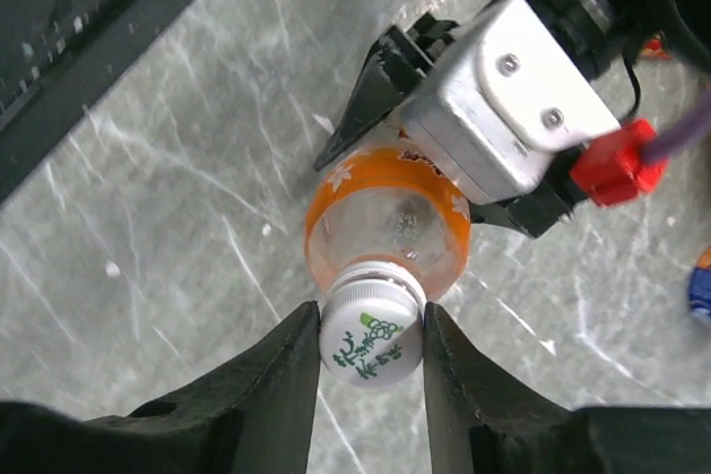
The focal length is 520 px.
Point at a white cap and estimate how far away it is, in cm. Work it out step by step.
Pixel: (371, 320)
Edge pixels: (368, 388), (377, 261)
Size in the image = √((377 - 368)² + (388 - 261)²) = 127 px
Physical size ≈ 3.6 cm
Distance from the camera = focal length × physical size / size in the image = 520 × 3.6 / 127 = 14.7 cm
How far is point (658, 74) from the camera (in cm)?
46.8
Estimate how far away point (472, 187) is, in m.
0.159
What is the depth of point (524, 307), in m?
0.482
